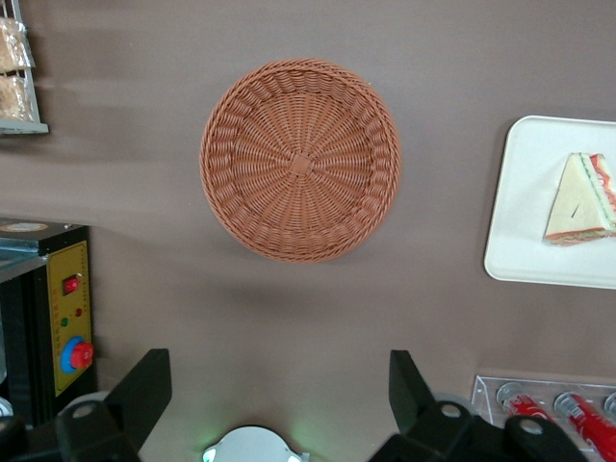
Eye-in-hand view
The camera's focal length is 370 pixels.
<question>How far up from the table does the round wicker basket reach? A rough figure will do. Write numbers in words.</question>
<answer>two inches</answer>
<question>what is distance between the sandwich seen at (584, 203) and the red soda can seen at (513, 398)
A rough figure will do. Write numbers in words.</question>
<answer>fourteen inches</answer>
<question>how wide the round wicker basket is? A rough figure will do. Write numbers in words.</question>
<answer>eleven inches</answer>
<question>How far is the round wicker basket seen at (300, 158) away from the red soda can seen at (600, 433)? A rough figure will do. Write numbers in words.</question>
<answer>twenty-five inches</answer>
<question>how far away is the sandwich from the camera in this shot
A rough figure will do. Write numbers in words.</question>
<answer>twenty-two inches</answer>
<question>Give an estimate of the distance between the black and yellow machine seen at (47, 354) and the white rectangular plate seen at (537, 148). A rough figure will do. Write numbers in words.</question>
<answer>thirty-two inches</answer>
